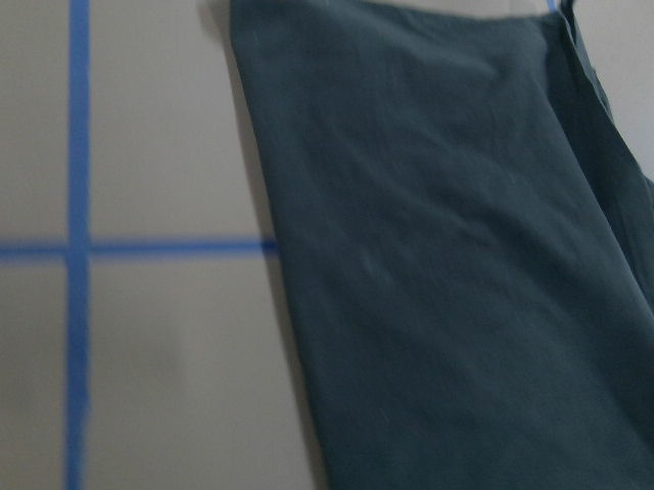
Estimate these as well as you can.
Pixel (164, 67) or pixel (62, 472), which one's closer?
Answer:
pixel (62, 472)
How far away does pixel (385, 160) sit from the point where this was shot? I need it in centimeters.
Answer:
roughly 30.4 cm
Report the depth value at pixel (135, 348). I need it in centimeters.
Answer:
roughly 22.7 cm
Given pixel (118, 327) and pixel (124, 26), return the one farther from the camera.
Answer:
pixel (124, 26)
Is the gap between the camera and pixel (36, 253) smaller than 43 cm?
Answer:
yes
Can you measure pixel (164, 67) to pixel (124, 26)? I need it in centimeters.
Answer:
roughly 3.1 cm
